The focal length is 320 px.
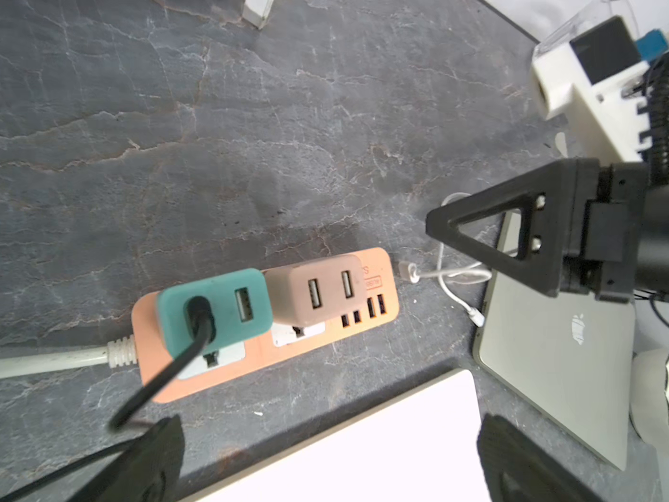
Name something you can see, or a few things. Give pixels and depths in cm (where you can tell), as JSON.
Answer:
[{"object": "teal charger", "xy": [222, 307]}, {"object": "pink charger", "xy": [316, 288], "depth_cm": 14.7}, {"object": "orange power strip", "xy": [379, 267], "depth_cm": 19.1}]

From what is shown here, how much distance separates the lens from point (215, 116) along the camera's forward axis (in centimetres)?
20.3

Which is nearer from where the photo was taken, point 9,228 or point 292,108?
point 9,228

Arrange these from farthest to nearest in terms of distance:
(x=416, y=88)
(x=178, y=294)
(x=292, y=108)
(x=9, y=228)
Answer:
(x=416, y=88) → (x=292, y=108) → (x=9, y=228) → (x=178, y=294)

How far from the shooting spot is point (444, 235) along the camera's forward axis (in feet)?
0.67

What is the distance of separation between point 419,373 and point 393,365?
30 mm

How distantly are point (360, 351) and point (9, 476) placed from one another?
19.4 cm

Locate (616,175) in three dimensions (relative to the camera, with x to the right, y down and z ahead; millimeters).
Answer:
(139, -35, 159)

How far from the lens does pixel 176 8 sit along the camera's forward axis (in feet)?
0.65

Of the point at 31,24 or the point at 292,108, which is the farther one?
the point at 292,108

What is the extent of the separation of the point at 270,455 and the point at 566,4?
59.1 centimetres

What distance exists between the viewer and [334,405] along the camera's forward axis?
0.739 feet

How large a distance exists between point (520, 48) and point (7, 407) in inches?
22.97

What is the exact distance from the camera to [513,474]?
0.259 feet

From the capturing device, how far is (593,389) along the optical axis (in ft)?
1.28

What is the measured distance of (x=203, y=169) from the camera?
19.6 centimetres

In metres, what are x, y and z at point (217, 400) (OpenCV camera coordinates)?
(-0.068, 0.081, 0.186)

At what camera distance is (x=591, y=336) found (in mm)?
407
